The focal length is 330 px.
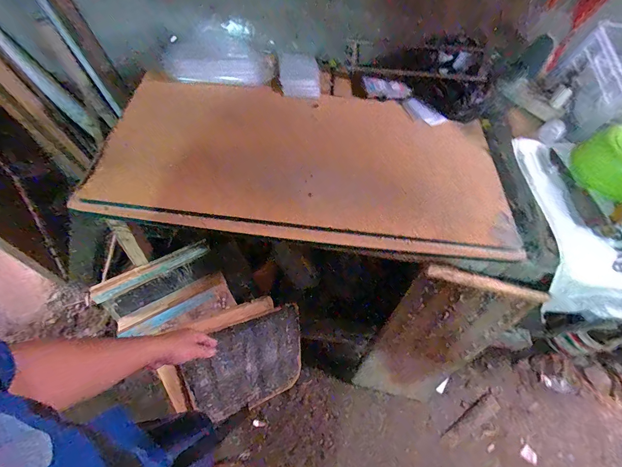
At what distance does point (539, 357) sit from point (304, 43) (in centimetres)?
158.3

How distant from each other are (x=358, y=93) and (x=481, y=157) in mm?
417

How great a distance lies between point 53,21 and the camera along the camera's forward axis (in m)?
0.702

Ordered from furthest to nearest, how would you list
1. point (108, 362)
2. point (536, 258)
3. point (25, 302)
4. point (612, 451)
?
point (25, 302), point (612, 451), point (536, 258), point (108, 362)

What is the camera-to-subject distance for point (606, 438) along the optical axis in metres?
1.325

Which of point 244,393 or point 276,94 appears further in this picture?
point 244,393

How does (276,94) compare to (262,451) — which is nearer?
(276,94)

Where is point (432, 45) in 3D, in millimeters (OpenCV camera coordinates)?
(375, -579, 1022)

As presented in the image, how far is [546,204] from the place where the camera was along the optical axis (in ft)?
2.768

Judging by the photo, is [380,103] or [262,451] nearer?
[380,103]

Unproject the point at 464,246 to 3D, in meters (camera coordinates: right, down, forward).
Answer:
(0.364, 0.031, 0.786)

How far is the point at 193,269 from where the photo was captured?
101.6 cm

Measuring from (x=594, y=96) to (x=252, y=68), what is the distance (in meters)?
0.992

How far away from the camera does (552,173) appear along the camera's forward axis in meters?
0.891

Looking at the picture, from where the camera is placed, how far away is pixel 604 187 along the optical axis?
0.842 m

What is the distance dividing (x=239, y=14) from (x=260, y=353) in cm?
109.3

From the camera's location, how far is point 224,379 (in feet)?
3.649

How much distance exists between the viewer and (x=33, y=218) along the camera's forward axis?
4.173 feet

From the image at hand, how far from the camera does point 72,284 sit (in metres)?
1.505

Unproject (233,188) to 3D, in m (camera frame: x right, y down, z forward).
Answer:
(-0.262, -0.152, 1.112)

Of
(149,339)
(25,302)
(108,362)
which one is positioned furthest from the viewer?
(25,302)

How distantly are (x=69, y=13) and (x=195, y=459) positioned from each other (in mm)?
1325

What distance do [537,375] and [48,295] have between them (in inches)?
85.20
